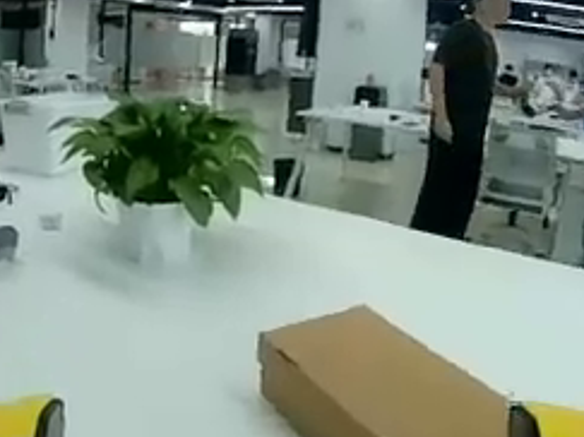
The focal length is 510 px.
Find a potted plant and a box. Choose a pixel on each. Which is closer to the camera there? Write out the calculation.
Potted plant: pixel (176, 159), depth ≈ 85.9 cm
Box: pixel (412, 433), depth ≈ 39.4 cm
Compare the depths: 39.4 < 85.9
Closer to the camera: box
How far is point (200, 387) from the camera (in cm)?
58.3
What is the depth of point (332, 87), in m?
5.966
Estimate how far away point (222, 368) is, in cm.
62.8
